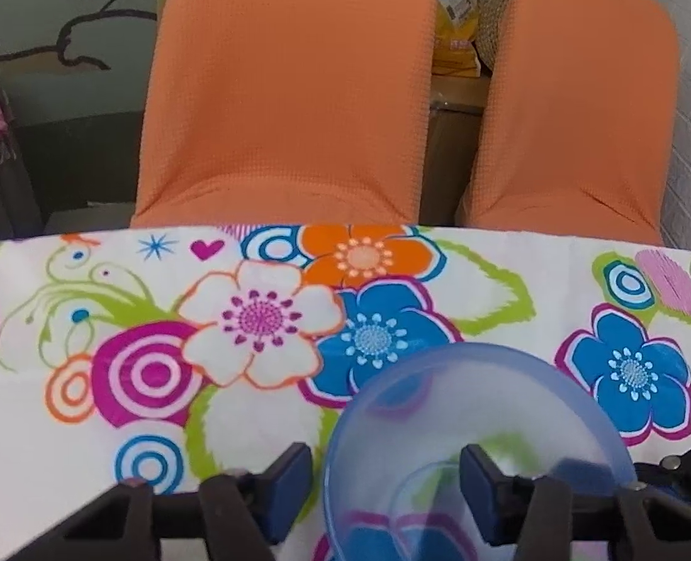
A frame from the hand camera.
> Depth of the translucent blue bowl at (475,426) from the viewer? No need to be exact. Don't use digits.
One hundred forty-eight millimetres
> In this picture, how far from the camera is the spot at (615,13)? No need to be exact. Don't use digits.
Five hundred fifty-six millimetres
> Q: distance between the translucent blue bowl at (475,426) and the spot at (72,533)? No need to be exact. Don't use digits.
One hundred twenty-six millimetres
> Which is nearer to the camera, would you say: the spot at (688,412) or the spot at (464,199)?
The spot at (688,412)
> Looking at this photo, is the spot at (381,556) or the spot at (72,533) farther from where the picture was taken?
The spot at (381,556)
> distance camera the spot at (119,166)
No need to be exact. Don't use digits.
One thousand two hundred three millimetres
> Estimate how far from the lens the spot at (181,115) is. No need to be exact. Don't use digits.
Five hundred seventy millimetres
